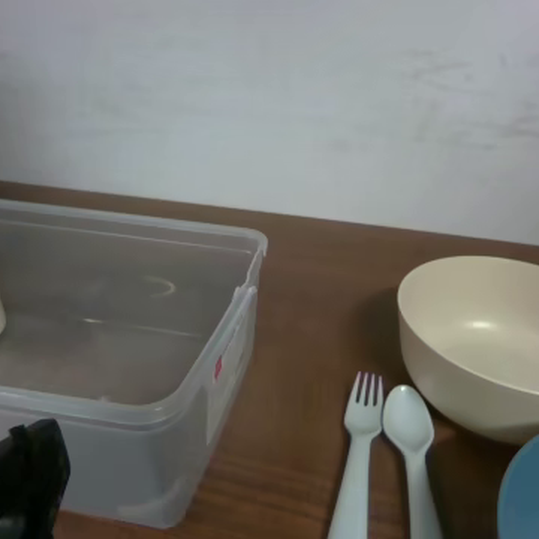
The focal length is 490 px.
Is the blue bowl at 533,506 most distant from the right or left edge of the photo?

left

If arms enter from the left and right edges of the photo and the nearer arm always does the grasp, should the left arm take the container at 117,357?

yes

